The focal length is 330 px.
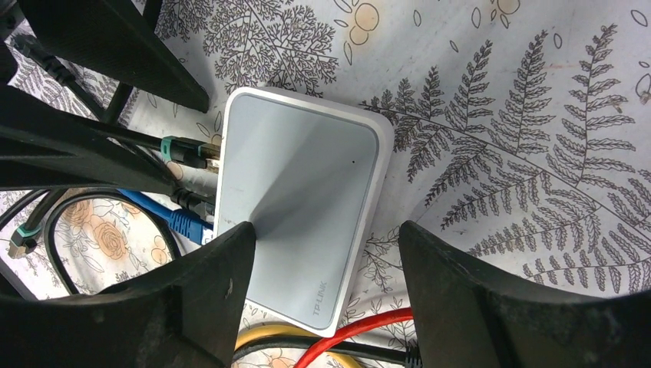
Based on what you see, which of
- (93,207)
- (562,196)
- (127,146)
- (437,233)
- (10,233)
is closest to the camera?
(562,196)

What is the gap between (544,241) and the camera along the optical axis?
0.134 m

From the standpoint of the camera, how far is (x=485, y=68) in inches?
4.97

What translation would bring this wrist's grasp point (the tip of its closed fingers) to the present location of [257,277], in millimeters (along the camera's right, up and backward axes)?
(-32, -24, -6)

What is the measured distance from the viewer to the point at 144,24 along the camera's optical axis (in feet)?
0.445

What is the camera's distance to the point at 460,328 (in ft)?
0.264

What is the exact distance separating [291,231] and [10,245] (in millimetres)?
268

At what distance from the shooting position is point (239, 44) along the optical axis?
15.8 centimetres

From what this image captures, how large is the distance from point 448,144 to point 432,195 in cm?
2.3

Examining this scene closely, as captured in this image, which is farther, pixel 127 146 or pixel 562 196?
pixel 127 146

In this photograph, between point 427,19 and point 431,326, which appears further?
point 427,19

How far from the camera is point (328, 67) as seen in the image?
0.480 ft

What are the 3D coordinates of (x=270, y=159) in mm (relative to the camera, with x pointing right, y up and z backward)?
(-24, 12, -136)

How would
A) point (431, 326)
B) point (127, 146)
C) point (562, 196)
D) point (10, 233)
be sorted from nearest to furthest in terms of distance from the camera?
point (431, 326)
point (562, 196)
point (127, 146)
point (10, 233)

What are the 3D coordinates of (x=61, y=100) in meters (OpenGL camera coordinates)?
(-0.169, 0.055, -0.207)

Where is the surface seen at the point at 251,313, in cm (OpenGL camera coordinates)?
(-4.6, -7.5, -19.7)

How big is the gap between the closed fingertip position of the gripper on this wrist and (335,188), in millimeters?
27

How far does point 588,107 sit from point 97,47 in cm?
19.6

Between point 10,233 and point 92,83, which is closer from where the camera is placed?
point 92,83

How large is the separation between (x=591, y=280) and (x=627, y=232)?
23 millimetres

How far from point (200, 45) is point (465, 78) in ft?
0.414

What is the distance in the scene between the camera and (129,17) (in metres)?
0.129

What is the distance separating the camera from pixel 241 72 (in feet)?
0.529

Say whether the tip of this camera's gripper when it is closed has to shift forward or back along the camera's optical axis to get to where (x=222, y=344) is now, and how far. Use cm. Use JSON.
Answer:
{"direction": "back", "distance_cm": 4.7}

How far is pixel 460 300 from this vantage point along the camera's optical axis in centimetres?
8.0

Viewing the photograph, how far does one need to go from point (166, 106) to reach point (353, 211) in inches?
4.86

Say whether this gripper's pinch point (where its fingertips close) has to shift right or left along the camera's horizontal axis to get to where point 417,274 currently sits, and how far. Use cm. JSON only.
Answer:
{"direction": "right", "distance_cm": 3.3}
